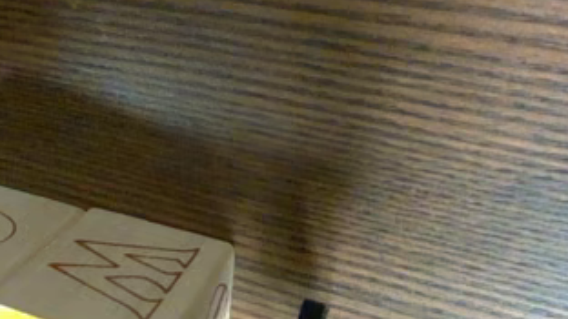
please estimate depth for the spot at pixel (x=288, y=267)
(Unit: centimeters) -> 10.4 cm
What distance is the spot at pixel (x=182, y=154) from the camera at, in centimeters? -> 10.1 cm
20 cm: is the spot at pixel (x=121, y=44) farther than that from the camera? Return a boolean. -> false
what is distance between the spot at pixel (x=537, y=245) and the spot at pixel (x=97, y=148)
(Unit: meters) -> 0.074 m
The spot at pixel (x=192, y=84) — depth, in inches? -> 3.7 in
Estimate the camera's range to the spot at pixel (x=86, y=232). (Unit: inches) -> 4.0 in
